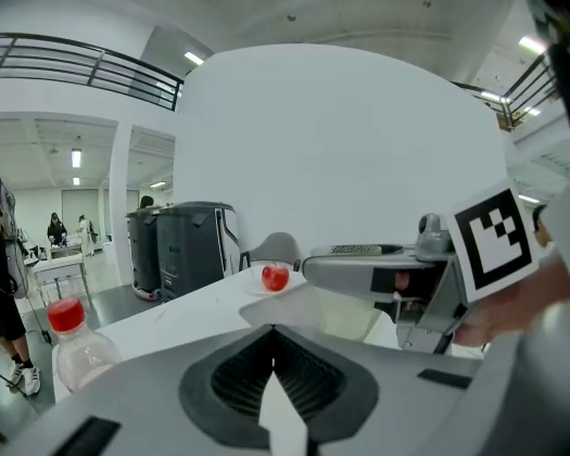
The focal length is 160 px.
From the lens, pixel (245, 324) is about 261 mm away.
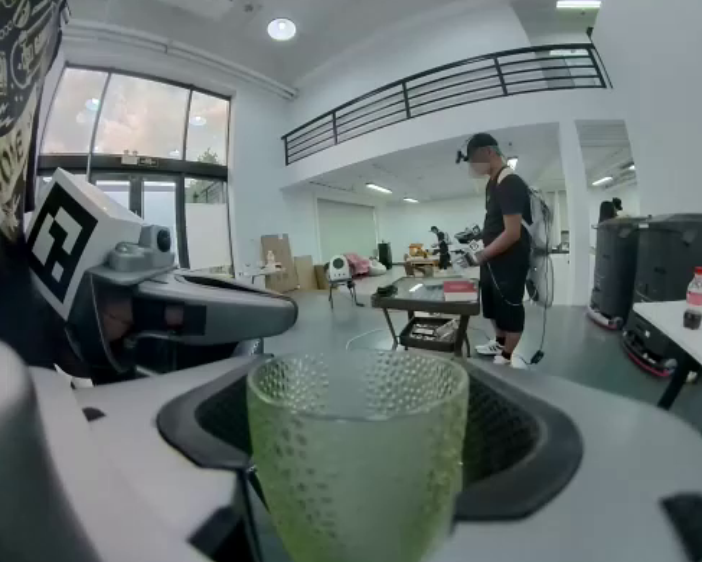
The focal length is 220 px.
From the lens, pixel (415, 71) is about 2547 mm away.
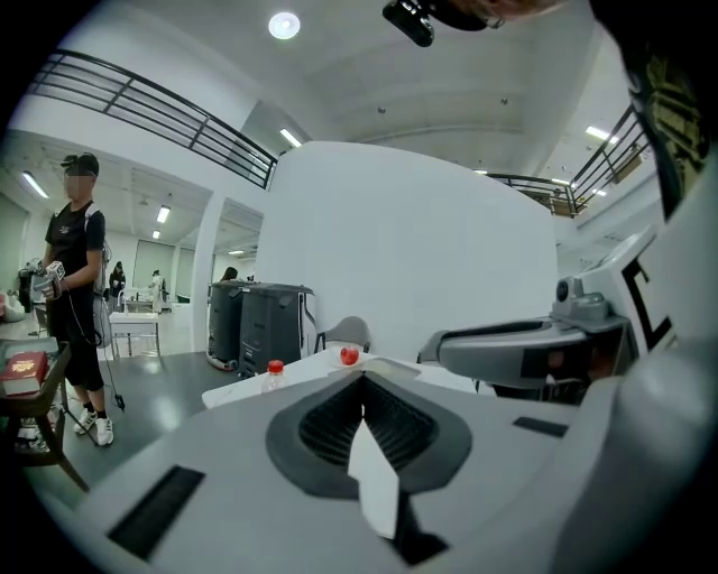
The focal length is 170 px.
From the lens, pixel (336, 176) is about 2074 mm away.
